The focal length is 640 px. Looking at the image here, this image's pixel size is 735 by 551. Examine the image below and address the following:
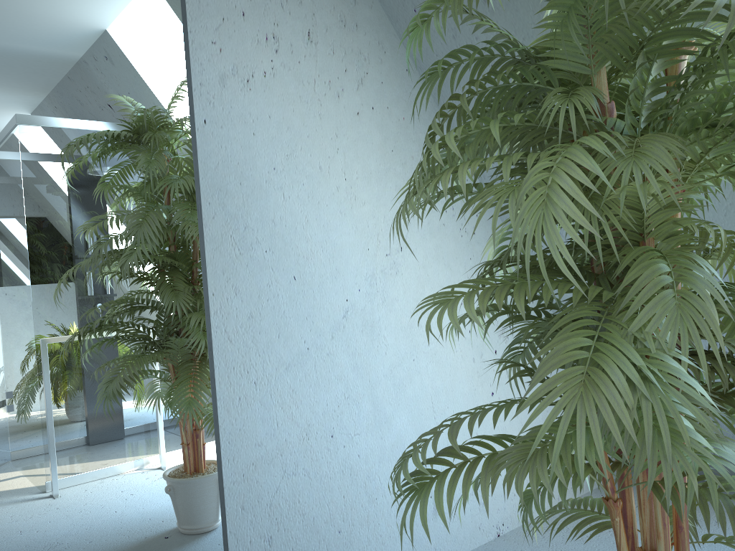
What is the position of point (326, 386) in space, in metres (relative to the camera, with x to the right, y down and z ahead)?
(-0.13, 0.35, 2.03)

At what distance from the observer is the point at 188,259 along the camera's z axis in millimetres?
1774

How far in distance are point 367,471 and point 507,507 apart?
763mm

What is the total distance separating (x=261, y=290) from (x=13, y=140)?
2.45 feet

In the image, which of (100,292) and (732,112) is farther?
(100,292)

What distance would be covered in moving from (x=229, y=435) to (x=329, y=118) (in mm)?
1042

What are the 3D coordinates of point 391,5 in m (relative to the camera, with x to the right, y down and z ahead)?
(0.08, -0.94, 2.22)

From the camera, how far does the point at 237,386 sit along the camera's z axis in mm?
1831

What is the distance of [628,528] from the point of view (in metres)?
1.25

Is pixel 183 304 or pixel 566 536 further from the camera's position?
pixel 566 536

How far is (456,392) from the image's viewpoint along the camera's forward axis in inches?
94.5

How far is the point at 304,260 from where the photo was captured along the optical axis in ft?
6.55

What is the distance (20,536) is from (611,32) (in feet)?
5.45

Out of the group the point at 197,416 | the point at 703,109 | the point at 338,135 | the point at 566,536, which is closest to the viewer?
the point at 703,109

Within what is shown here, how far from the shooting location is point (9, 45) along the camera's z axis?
1517 millimetres

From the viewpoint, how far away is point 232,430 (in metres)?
1.81

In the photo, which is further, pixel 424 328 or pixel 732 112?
pixel 424 328

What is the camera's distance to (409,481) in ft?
3.54

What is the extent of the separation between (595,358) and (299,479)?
1.31m

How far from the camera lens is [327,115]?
2.08 meters

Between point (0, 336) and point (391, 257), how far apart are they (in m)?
1.22

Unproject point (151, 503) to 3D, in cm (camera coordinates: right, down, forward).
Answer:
(-57, 60, 168)

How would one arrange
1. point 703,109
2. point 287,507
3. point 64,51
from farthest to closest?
point 287,507, point 64,51, point 703,109
